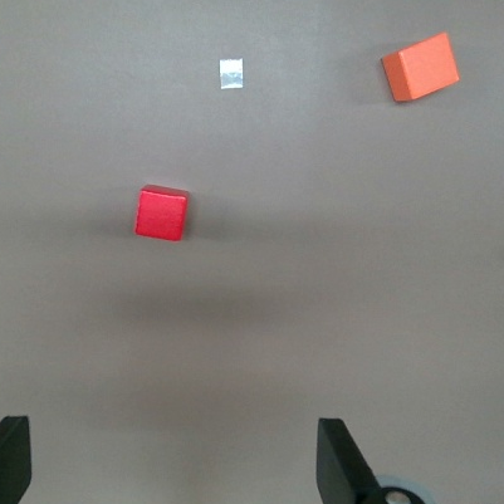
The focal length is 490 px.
**Question:** Check the distance from my fingertips to the red block. (Unit: millimetres)
**Answer:** About 363 mm

